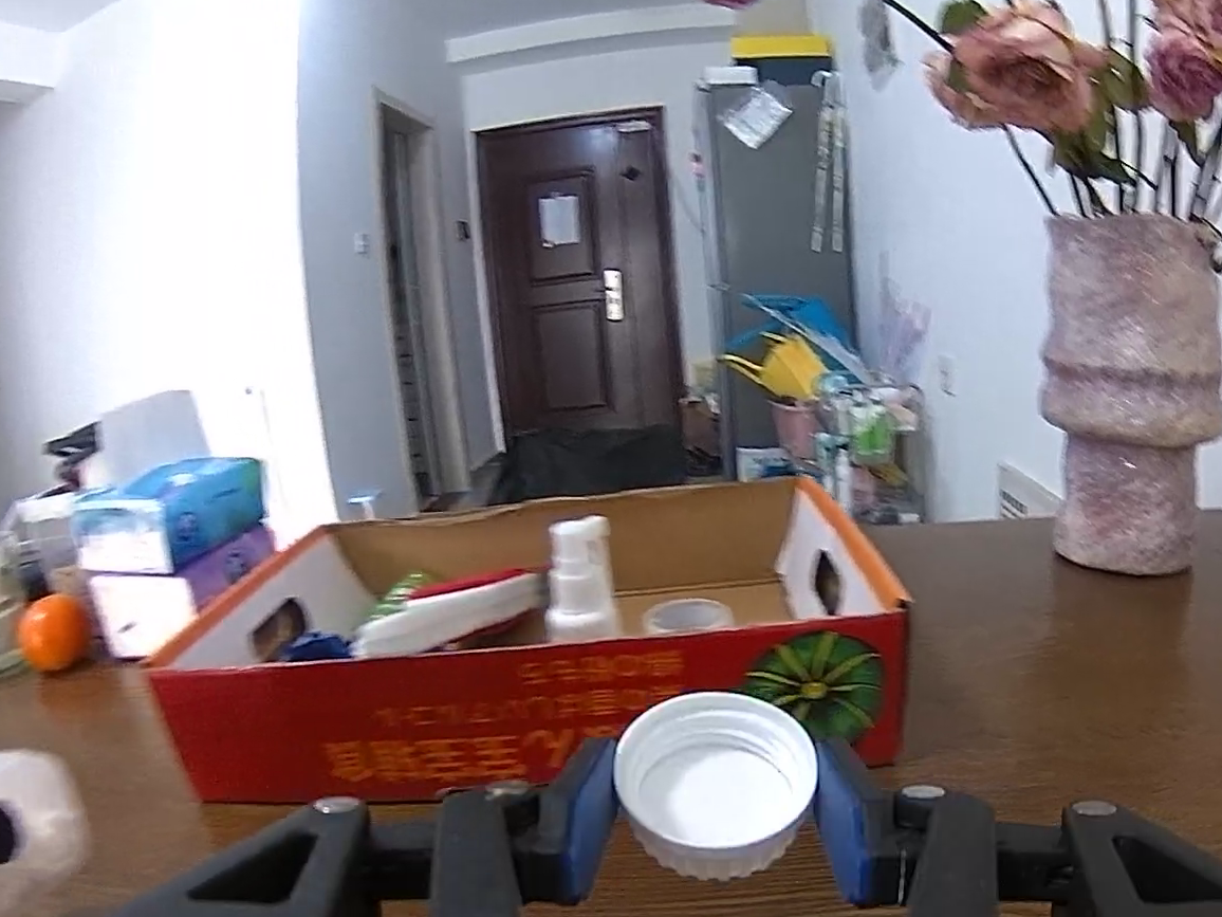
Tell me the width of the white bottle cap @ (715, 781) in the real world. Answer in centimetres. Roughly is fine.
3 centimetres

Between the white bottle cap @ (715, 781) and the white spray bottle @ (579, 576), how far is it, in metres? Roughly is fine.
0.21 metres

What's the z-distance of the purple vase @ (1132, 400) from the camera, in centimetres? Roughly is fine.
44 centimetres

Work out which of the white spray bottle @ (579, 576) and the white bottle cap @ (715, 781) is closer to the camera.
the white bottle cap

